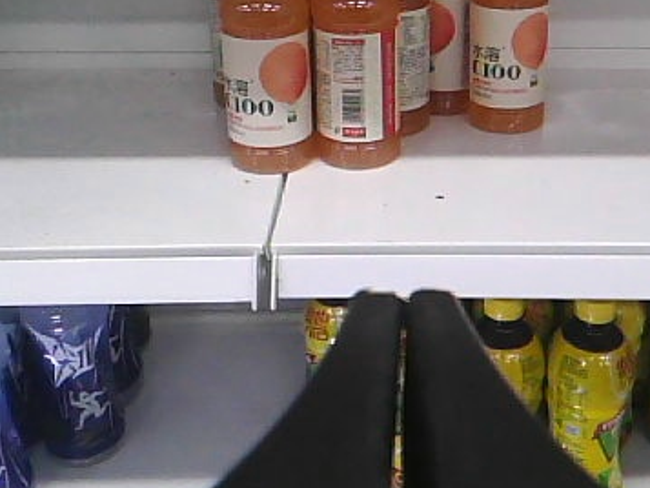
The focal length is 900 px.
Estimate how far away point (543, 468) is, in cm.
7.6
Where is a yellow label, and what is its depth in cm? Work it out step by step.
Position in the image: (590, 383)
Edge pixels: (548, 408), (624, 415)
Apparent span = sqrt((624 - 548)^2 + (415 - 408)^2) = 76 px
True span: about 5.8 cm
Distance = focal length * true span / apparent span = 900 * 5.8 / 76 = 68.7 cm
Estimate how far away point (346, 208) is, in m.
0.615
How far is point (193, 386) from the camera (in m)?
0.896
